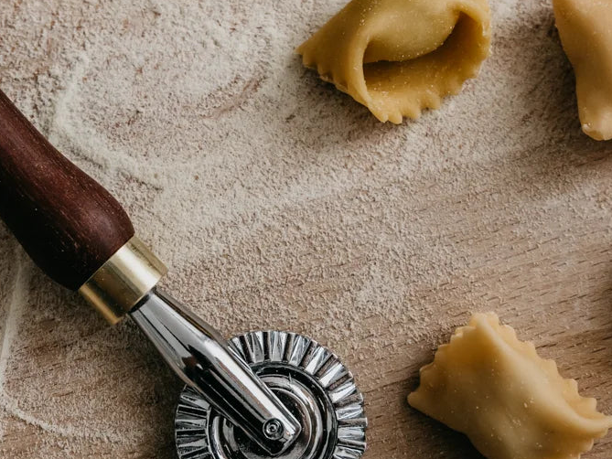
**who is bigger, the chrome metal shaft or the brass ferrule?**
The chrome metal shaft

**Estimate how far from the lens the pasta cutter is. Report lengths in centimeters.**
~27.5 cm

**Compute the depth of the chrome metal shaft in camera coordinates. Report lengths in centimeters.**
~27.5 cm

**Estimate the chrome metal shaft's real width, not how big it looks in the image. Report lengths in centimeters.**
~1.1 cm

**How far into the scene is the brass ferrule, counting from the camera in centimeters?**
~27.8 cm

